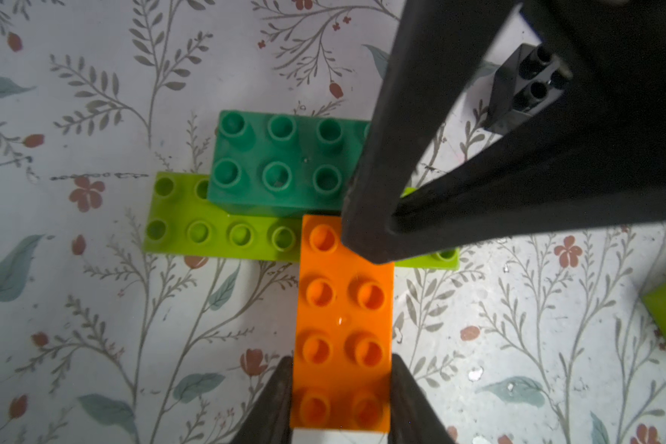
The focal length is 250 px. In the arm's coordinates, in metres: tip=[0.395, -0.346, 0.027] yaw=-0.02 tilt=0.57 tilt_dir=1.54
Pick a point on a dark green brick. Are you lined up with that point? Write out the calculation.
Dark green brick: pixel (282, 164)
Going straight down, the gripper lands at: (344, 366)
Gap right in the picture ≈ -0.020 m
Gap up in the picture ≈ 0.069 m
Picture right, in the arm's axes = (cos(yaw), sin(yaw)) = (cos(-0.02), sin(-0.02)) = (1.000, -0.020)
Picture up, in the arm's axes = (-sin(yaw), cos(yaw)) = (0.020, 1.000)
Move = gap right × picture right + gap up × picture up = -0.020 × (1.000, -0.020) + 0.069 × (0.020, 1.000) = (-0.019, 0.069) m
Goal = tip + move = (0.395, -0.346) + (-0.019, 0.069) = (0.376, -0.277) m
Length of the move = √((-0.019)² + 0.069²) = 0.072 m
Lined up (within 0.02 m)? 0.072 ≥ 0.02, so no
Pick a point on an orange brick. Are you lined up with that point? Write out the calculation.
Orange brick: pixel (344, 320)
Going straight down, the gripper lands at: (344, 366)
Gap right in the picture ≈ 0.001 m
Gap up in the picture ≈ 0.019 m
Picture right, in the arm's axes = (cos(yaw), sin(yaw)) = (cos(-0.02), sin(-0.02)) = (1.000, -0.020)
Picture up, in the arm's axes = (-sin(yaw), cos(yaw)) = (0.020, 1.000)
Move = gap right × picture right + gap up × picture up = 0.001 × (1.000, -0.020) + 0.019 × (0.020, 1.000) = (0.001, 0.019) m
Goal = tip + move = (0.395, -0.346) + (0.001, 0.019) = (0.396, -0.327) m
Length of the move = √(0.001² + 0.019²) = 0.019 m
Lined up (within 0.02 m)? 0.019 < 0.02, so yes
